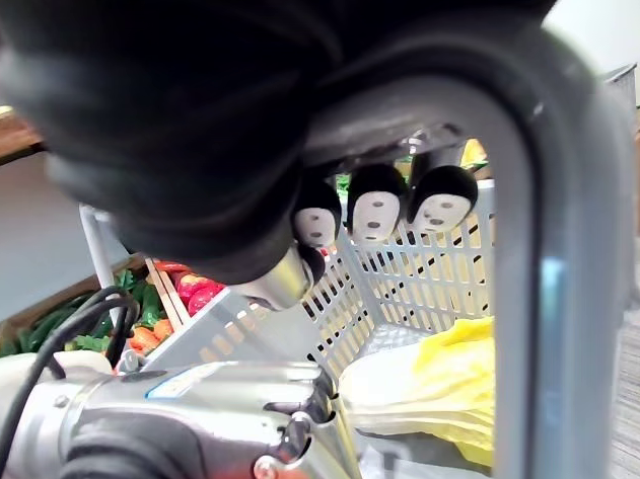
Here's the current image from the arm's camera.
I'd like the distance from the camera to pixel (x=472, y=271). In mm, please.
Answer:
283 mm
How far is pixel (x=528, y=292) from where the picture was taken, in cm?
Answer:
5.4 cm
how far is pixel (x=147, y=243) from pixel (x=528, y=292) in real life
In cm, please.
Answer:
7.6 cm
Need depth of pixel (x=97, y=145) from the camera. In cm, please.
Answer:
4.8 cm
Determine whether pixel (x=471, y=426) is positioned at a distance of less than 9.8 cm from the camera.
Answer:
No
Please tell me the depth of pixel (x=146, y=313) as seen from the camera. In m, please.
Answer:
0.646 m
